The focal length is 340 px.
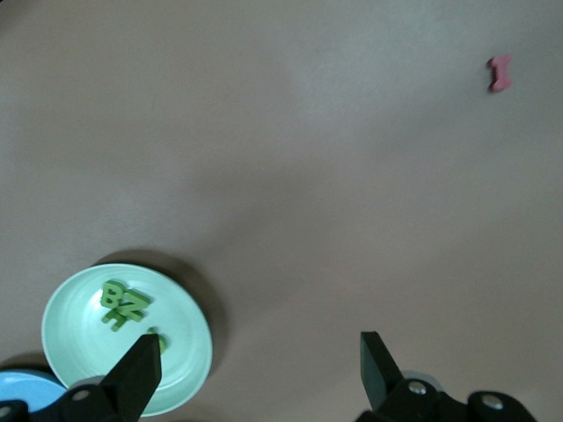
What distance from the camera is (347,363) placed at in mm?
417

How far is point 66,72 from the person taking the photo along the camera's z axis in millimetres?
351

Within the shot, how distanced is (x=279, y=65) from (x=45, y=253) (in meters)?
0.343

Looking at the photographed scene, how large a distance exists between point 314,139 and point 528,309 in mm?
321

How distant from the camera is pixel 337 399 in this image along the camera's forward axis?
429 mm

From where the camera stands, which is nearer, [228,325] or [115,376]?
[115,376]

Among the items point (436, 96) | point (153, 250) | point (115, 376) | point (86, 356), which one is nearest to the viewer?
point (115, 376)

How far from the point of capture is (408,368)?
16.41 inches

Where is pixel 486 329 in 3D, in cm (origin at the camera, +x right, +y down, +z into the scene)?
(24.3, 14.0, 40.3)

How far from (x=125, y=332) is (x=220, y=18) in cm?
37.0

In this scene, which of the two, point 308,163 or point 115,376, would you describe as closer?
point 115,376

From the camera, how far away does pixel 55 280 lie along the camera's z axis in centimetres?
40.3

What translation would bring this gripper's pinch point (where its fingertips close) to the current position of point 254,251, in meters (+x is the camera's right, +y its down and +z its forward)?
(-0.022, -0.015, 0.225)

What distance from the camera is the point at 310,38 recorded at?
13.29 inches

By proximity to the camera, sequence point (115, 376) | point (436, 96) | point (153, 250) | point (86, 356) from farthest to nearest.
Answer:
point (86, 356)
point (153, 250)
point (436, 96)
point (115, 376)

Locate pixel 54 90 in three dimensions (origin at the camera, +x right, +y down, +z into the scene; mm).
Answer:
(-242, -128, 355)

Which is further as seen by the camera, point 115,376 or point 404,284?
point 404,284

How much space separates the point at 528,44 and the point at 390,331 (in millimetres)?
337

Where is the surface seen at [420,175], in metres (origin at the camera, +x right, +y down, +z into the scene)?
(0.148, -0.040, 0.365)

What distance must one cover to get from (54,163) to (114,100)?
10.0 centimetres

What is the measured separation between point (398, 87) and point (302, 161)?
123 millimetres

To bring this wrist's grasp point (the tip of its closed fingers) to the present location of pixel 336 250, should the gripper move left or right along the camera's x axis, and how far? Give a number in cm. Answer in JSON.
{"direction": "right", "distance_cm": 7.1}

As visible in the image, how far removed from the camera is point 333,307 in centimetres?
40.1

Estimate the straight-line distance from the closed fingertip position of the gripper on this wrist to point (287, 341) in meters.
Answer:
0.268

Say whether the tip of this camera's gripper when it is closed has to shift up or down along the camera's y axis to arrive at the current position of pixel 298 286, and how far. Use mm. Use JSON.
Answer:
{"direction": "down", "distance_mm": 26}

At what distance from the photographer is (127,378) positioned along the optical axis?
11.5 centimetres

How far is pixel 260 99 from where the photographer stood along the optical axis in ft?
1.155
